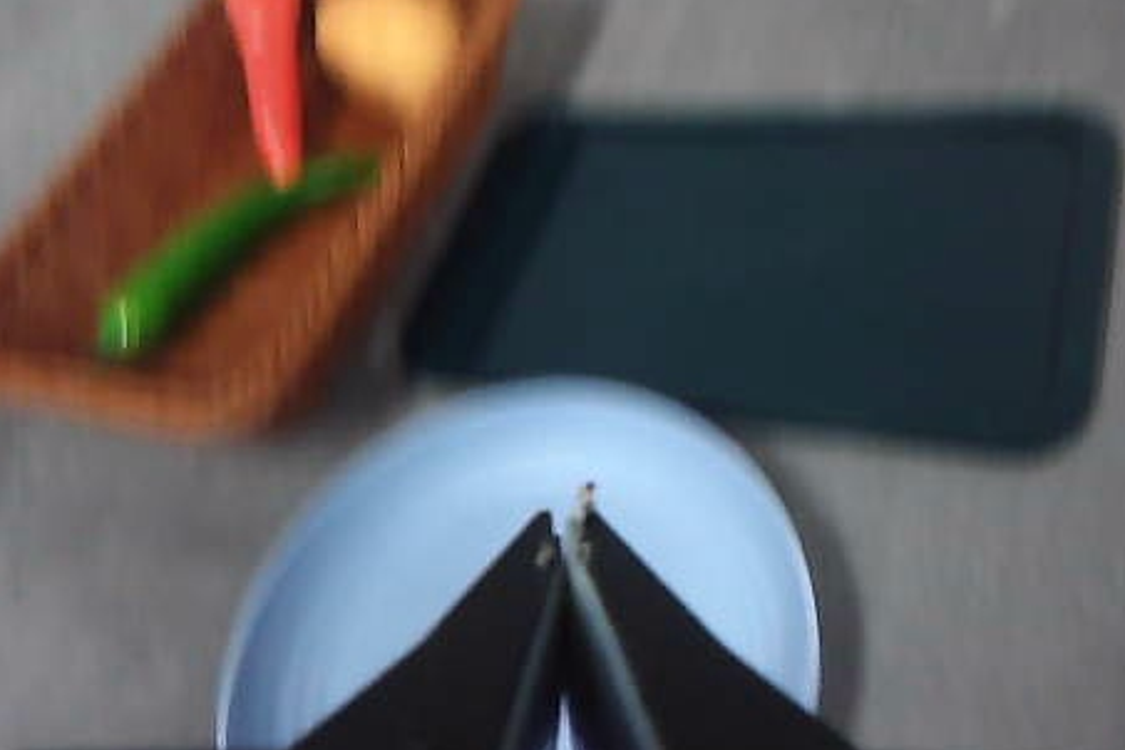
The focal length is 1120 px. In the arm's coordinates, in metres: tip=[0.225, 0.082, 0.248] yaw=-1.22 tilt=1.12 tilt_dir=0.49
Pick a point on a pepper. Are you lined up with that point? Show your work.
Pepper: at (227, 252)
Where the gripper would land if lowered vertically: below the image
Gap right in the image ≈ -0.217 m
Gap up in the image ≈ 0.305 m
Image right, in the arm's axes = (cos(yaw), sin(yaw)) = (cos(-1.22), sin(-1.22)) = (0.344, -0.939)
Image up, in the arm's axes = (-sin(yaw), cos(yaw)) = (0.939, 0.344)
Move = gap right · image right + gap up · image up = -0.217 · (0.344, -0.939) + 0.305 · (0.939, 0.344) = (0.212, 0.309) m
Goal = tip + move = (0.225, 0.082) + (0.212, 0.309) = (0.437, 0.391) m
Length of the move = √(0.212² + 0.309²) = 0.375 m
Lined up (within 0.02 m)? 0.375 ≥ 0.02, so no
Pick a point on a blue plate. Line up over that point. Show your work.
Blue plate: at (401, 555)
Where the gripper would land if lowered vertically: below the image
Gap right in the image ≈ -0.129 m
Gap up in the image ≈ 0.155 m
Image right, in the arm's axes = (cos(yaw), sin(yaw)) = (cos(-1.22), sin(-1.22)) = (0.344, -0.939)
Image up, in the arm's axes = (-sin(yaw), cos(yaw)) = (0.939, 0.344)
Move = gap right · image right + gap up · image up = -0.129 · (0.344, -0.939) + 0.155 · (0.939, 0.344) = (0.101, 0.174) m
Goal = tip + move = (0.225, 0.082) + (0.101, 0.174) = (0.326, 0.256) m
Length of the move = √(0.101² + 0.174²) = 0.201 m
Lined up before the move (within 0.02 m)? 0.201 ≥ 0.02, so no
